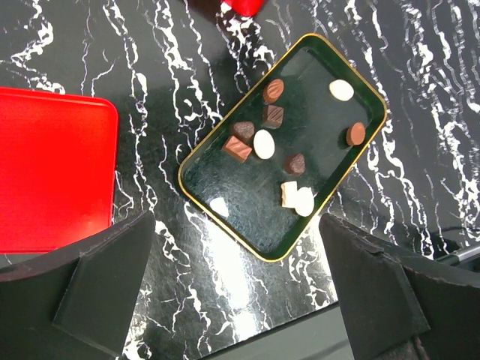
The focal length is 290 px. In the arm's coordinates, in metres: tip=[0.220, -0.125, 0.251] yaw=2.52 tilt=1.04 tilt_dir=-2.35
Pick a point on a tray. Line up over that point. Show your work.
Tray: at (238, 194)
Where the gripper would land: (189, 223)
Error right in the image ~ 0.065 m
Error up in the image ~ 0.040 m
Image right, in the arm's axes = (cos(yaw), sin(yaw)) = (cos(2.52), sin(2.52)) = (-0.813, 0.582)
Image up, in the arm's axes = (-sin(yaw), cos(yaw)) = (-0.582, -0.813)
Move = error right * image right + error up * image up = 0.065 * (-0.813, 0.582) + 0.040 * (-0.582, -0.813) = (-0.076, 0.005) m
Goal = tip + move = (0.220, -0.125) + (-0.076, 0.005) = (0.144, -0.120) m
Distance to move = sqrt((-0.076)**2 + 0.005**2) = 0.076 m
Lined up before moving (within 0.02 m)? 0.076 >= 0.02, so no
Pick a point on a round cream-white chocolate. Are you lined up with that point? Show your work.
Round cream-white chocolate: at (340, 89)
Where the gripper would land: (189, 223)
Error right in the image ~ 0.223 m
Error up in the image ~ 0.209 m
Image right, in the arm's axes = (cos(yaw), sin(yaw)) = (cos(2.52), sin(2.52)) = (-0.813, 0.582)
Image up, in the arm's axes = (-sin(yaw), cos(yaw)) = (-0.582, -0.813)
Move = error right * image right + error up * image up = 0.223 * (-0.813, 0.582) + 0.209 * (-0.582, -0.813) = (-0.303, -0.040) m
Goal = tip + move = (0.220, -0.125) + (-0.303, -0.040) = (-0.083, -0.165) m
Distance to move = sqrt((-0.303)**2 + (-0.040)**2) = 0.306 m
Lined up (within 0.02 m)? 0.306 >= 0.02, so no
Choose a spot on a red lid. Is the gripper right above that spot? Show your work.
Red lid: at (58, 138)
Where the gripper would land: (189, 223)
Error right in the image ~ -0.159 m
Error up in the image ~ 0.099 m
Image right, in the arm's axes = (cos(yaw), sin(yaw)) = (cos(2.52), sin(2.52)) = (-0.813, 0.582)
Image up, in the arm's axes = (-sin(yaw), cos(yaw)) = (-0.582, -0.813)
Move = error right * image right + error up * image up = -0.159 * (-0.813, 0.582) + 0.099 * (-0.582, -0.813) = (0.072, -0.173) m
Goal = tip + move = (0.220, -0.125) + (0.072, -0.173) = (0.292, -0.298) m
Distance to move = sqrt(0.072**2 + (-0.173)**2) = 0.187 m
Lined up (within 0.02 m)? 0.187 >= 0.02, so no
